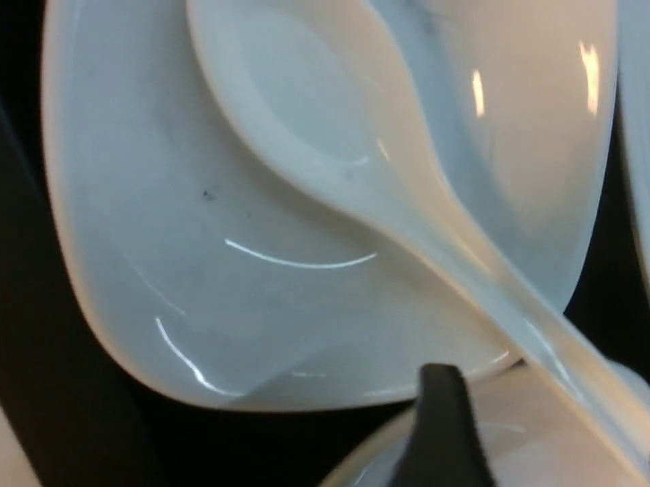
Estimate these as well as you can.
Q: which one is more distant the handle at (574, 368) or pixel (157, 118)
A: handle at (574, 368)
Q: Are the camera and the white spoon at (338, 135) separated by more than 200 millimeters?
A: No
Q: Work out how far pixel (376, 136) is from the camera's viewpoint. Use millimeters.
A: 149
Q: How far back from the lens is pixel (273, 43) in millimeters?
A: 139
